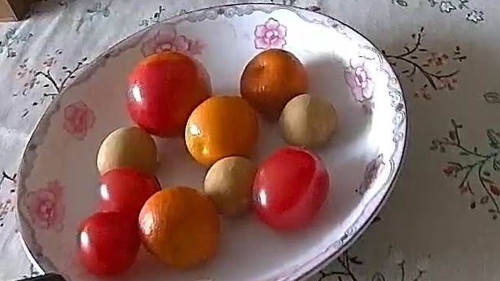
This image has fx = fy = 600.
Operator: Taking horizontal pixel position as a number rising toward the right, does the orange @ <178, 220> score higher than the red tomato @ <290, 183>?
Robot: No
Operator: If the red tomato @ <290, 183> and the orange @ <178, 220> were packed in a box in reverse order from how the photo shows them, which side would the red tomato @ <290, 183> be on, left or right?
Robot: Left
